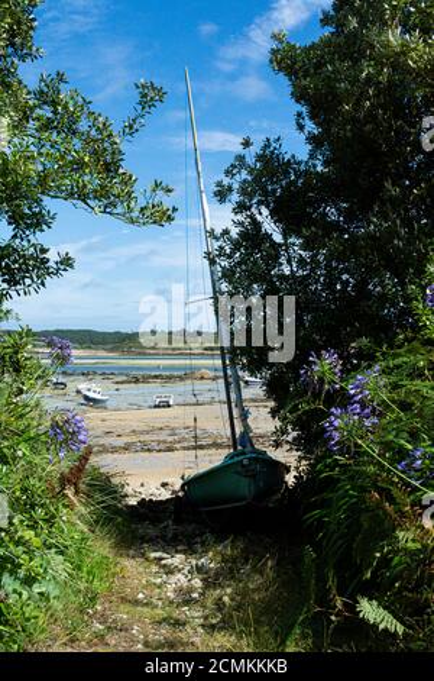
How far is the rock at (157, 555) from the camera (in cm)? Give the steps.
Opposite edges: (147, 556), (170, 556)
Actual size ≈ 31.0 cm
Size in pixels = 170 - 147 = 23 px
Focal length ≈ 680 px
Depth = focal length * actual size / size in pixels = 680 * 31.0 / 23 = 916.5 cm
